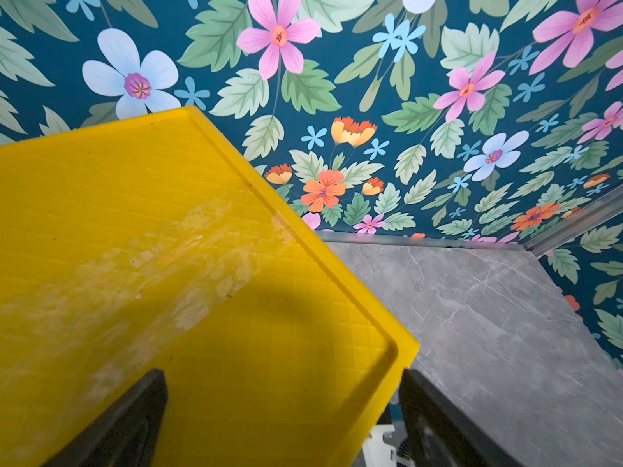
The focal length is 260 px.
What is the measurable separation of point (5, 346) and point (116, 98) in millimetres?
265

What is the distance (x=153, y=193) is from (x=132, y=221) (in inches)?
0.77

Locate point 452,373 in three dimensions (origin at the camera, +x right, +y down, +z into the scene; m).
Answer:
(0.201, 0.190, 0.397)

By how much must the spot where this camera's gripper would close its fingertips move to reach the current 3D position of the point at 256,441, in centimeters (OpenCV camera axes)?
(-0.9, 1.1, -1.3)

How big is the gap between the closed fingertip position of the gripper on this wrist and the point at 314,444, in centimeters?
1.9

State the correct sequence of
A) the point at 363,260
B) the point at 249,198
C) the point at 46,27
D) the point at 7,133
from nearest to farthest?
1. the point at 249,198
2. the point at 46,27
3. the point at 7,133
4. the point at 363,260

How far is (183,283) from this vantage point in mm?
106

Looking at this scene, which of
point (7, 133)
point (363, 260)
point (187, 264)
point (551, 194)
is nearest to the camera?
point (187, 264)

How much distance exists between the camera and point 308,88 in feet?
0.960

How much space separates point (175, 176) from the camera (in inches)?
5.44

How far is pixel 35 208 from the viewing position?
0.103 meters

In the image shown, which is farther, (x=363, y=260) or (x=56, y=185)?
(x=363, y=260)

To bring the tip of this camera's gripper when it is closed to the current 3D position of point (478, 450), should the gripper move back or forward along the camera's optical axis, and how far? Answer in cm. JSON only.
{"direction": "back", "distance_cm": 3.1}

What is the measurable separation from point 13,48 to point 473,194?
2.076 ft

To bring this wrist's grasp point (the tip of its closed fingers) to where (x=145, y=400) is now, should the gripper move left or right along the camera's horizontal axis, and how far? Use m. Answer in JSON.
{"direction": "left", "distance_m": 0.043}

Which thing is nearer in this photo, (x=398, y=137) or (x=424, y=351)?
(x=398, y=137)

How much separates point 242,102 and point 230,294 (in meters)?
0.244

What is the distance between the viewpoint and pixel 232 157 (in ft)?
0.518

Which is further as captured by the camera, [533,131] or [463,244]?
[463,244]

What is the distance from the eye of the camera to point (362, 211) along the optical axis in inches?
18.83

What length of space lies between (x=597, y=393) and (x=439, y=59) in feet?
1.875

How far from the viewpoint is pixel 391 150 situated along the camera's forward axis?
38.6 cm

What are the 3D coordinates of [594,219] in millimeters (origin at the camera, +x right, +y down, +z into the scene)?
(593, -28, 610)

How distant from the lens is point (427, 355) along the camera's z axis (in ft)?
1.304

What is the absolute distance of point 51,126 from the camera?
10.17 inches

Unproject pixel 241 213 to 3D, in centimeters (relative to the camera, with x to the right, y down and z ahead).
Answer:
(-3.9, -1.0, 13.8)

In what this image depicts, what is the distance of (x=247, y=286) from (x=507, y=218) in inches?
25.49
